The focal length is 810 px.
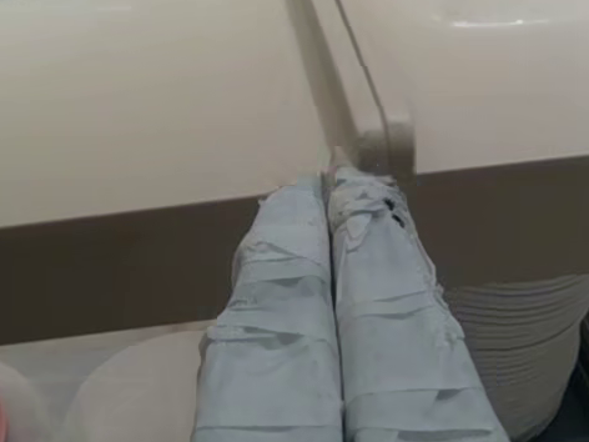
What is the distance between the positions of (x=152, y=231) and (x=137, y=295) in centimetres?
4.6

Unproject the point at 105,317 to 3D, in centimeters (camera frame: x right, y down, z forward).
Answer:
(-10.6, 5.4, 44.1)

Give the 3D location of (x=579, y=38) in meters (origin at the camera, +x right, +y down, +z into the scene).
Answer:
(0.174, -0.112, 0.502)

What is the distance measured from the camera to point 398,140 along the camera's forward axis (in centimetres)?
40.0

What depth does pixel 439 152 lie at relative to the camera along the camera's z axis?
420 mm

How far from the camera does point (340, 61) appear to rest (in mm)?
449

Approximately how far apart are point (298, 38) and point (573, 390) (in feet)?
1.762

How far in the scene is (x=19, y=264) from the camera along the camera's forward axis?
15.92 inches

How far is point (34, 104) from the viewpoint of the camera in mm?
471

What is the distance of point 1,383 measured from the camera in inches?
31.80

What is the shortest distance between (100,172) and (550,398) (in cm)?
54.1

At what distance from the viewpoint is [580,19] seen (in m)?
0.520

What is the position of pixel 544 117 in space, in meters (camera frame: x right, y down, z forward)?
(0.134, -0.056, 0.440)

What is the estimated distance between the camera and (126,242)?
406mm

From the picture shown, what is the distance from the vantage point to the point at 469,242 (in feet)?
1.454

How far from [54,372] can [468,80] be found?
0.555 metres
